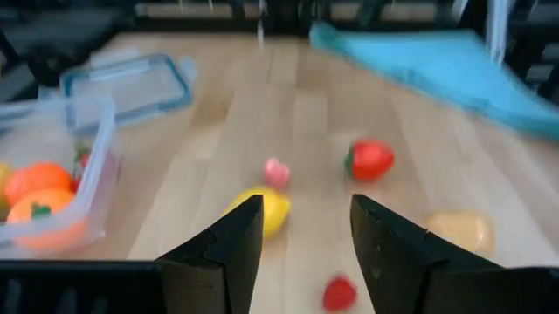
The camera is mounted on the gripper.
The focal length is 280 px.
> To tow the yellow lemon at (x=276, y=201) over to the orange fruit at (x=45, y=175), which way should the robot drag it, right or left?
Left.
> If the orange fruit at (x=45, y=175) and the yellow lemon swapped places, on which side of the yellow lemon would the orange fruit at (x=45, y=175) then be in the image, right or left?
Right.
